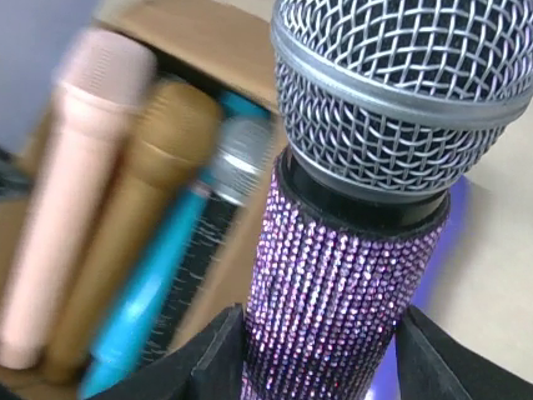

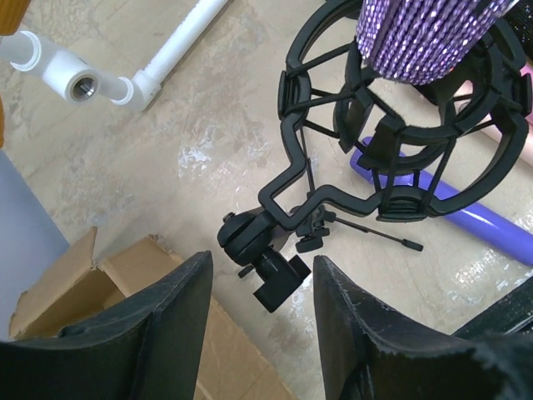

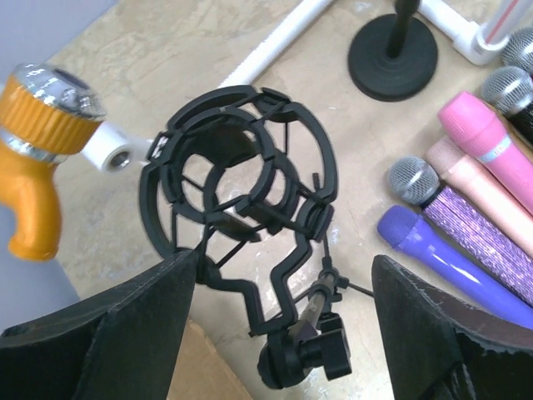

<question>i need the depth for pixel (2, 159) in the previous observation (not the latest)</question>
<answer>53.8 cm</answer>
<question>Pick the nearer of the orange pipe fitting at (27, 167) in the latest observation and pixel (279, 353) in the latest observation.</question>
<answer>pixel (279, 353) in the latest observation</answer>
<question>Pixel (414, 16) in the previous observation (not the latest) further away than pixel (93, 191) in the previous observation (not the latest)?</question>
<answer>no</answer>
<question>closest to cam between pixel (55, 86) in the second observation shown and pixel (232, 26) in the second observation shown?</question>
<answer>pixel (55, 86) in the second observation shown</answer>
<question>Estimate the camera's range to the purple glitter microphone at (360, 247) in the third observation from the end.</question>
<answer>9.7 cm</answer>
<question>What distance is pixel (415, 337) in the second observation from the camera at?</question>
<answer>6.7 cm</answer>
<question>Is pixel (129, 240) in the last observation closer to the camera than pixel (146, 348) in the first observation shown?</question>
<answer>no</answer>
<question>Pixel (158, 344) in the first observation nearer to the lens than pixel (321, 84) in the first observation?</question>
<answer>no</answer>
